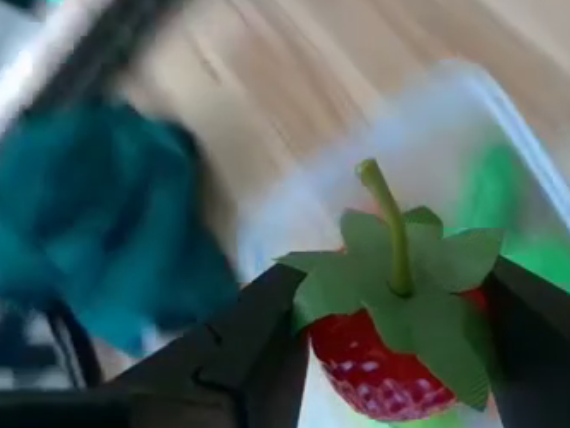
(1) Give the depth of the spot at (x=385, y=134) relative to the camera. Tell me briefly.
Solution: Depth: 35.2 centimetres.
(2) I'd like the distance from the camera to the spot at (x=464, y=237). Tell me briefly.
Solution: I'd estimate 9.9 centimetres.
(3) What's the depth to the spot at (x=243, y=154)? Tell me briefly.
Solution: The depth is 42.5 centimetres.
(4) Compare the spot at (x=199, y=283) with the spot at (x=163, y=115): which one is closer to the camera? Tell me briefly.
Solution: Pretty sure it's the spot at (x=199, y=283).
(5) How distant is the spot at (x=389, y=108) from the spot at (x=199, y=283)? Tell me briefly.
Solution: About 17.3 centimetres, straight-line.
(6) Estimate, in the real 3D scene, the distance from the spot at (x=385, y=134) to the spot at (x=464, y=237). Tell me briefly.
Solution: My estimate is 26.1 centimetres.
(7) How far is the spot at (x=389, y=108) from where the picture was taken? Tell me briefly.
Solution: Depth: 35.5 centimetres.
